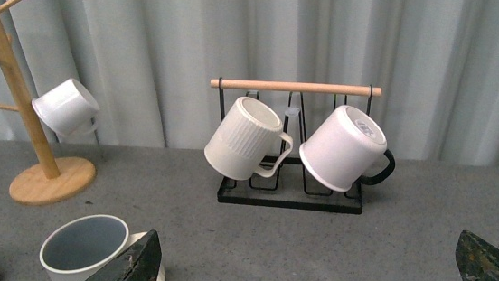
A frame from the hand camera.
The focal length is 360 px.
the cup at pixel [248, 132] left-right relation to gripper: left
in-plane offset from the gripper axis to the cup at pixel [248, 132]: left 0.041 metres and down 0.141 metres
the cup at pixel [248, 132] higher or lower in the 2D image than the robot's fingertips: higher
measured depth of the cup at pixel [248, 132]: 0.482 metres
